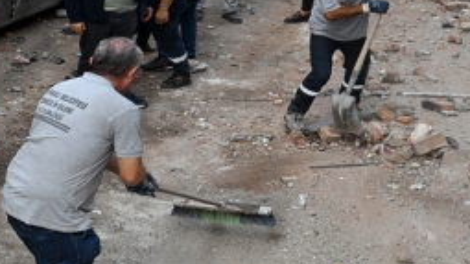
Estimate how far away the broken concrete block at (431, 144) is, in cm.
814.8
